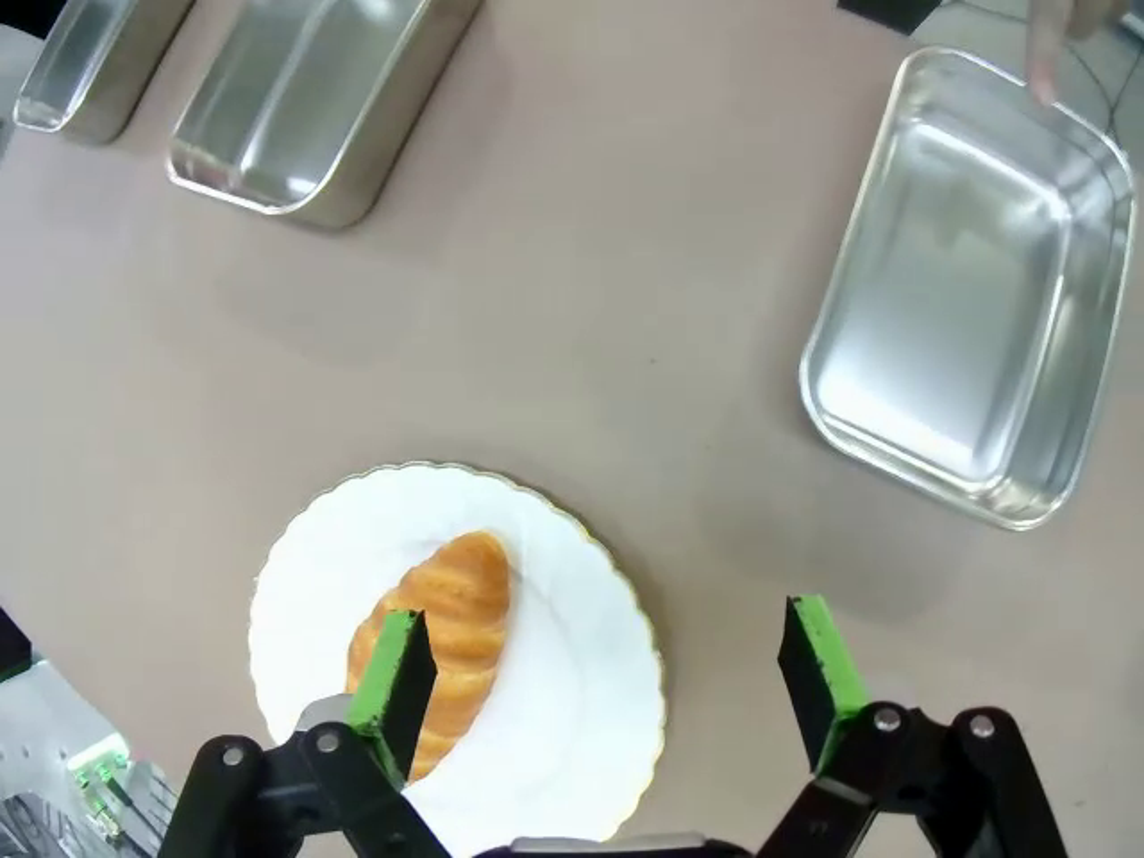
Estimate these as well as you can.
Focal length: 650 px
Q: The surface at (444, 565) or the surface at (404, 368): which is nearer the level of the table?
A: the surface at (404, 368)
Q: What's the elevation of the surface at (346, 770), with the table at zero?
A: about 8in
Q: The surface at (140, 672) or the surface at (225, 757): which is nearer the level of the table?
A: the surface at (140, 672)
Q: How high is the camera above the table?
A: about 11in
